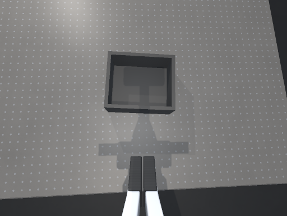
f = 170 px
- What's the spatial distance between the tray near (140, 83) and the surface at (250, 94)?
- ~211 mm
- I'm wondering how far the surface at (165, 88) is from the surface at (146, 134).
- ~90 mm
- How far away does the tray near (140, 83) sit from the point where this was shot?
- ~309 mm
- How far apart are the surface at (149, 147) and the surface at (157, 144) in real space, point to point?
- ~15 mm
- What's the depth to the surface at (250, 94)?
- ~322 mm
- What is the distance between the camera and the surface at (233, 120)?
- ~311 mm
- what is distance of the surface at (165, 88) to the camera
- ~310 mm
